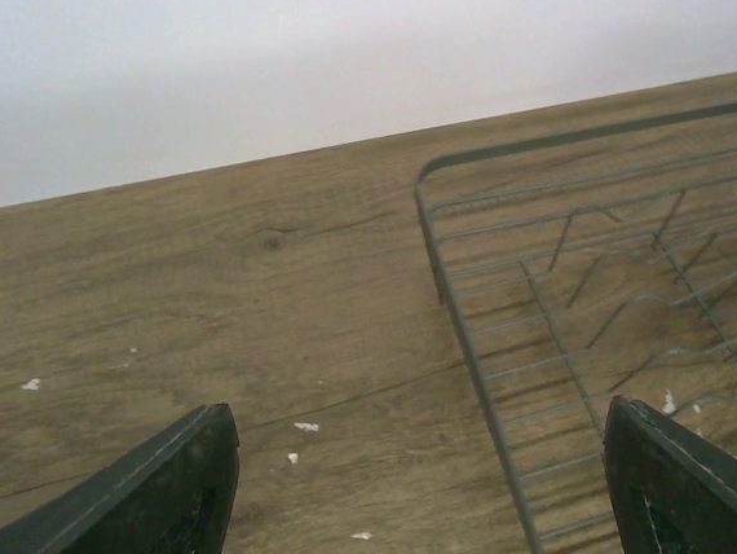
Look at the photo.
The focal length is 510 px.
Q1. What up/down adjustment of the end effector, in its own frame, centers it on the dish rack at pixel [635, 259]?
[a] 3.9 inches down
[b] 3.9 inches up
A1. a

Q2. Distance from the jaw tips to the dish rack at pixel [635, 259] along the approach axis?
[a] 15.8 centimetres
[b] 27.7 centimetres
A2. b

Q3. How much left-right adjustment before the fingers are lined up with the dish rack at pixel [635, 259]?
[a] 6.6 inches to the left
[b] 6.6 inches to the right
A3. b

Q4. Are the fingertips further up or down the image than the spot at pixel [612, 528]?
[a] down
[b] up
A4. b

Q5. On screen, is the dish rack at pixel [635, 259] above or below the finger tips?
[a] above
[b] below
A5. a

